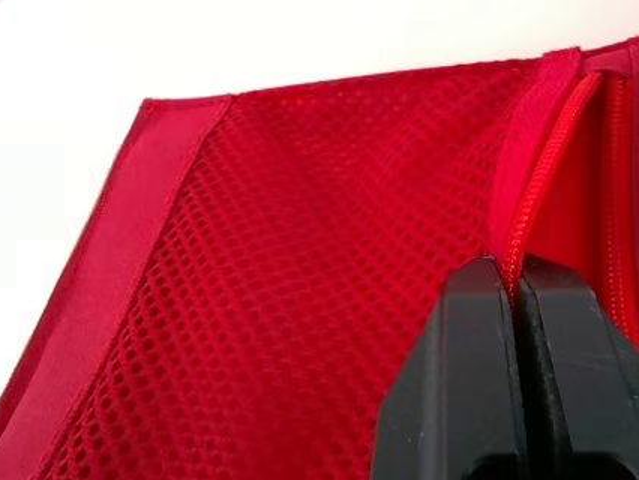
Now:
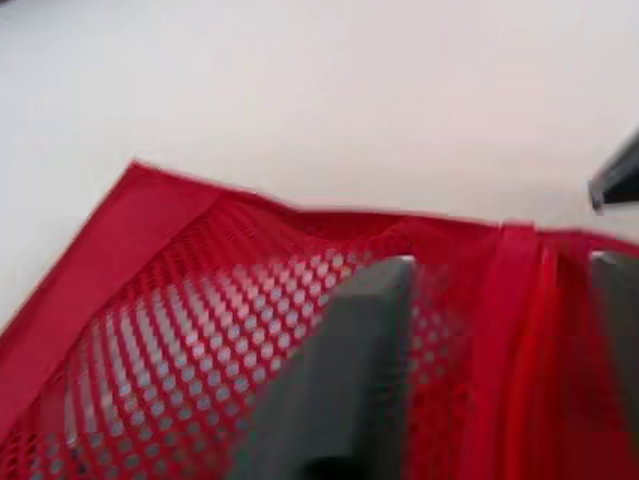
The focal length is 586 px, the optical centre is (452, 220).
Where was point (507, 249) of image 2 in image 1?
moved
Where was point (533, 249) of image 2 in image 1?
moved
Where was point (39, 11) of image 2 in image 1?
out of view
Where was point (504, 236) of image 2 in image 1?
moved
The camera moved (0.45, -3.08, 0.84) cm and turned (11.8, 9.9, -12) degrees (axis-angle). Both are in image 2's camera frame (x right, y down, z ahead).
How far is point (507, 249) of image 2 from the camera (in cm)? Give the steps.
In image 1: it moved, so can't triangulate
Estimated depth ≈ 15.7 cm
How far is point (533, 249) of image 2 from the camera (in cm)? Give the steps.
In image 1: it moved, so can't triangulate
Estimated depth ≈ 15.6 cm
